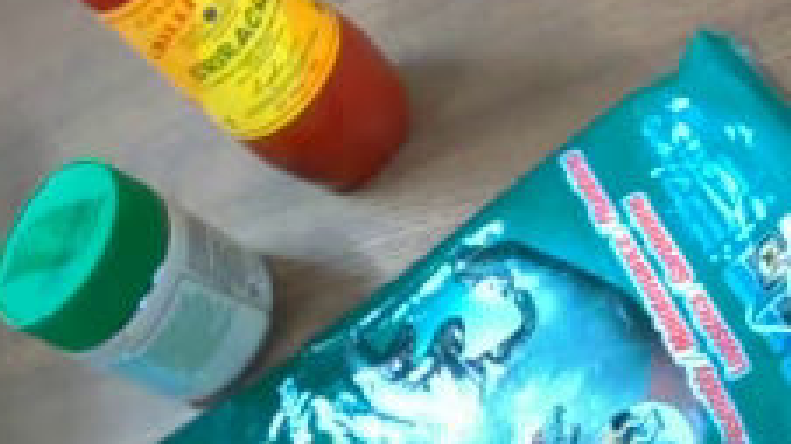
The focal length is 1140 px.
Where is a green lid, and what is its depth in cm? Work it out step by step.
Pixel: (85, 246)
Opposite edges: (41, 335), (121, 176)
Apparent span = √((121 − 41)² + (335 − 176)²) = 178 px
Real span ≈ 6.0 cm
Depth = focal length × real span ÷ apparent span = 1140 × 6.0 ÷ 178 = 38.4 cm
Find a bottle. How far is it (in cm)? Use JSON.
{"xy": [288, 75], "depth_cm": 39.1}
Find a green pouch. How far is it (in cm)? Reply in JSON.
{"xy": [659, 323], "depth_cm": 32.1}
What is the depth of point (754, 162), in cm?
32.2
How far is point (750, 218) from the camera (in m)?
0.32
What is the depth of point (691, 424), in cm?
30.4
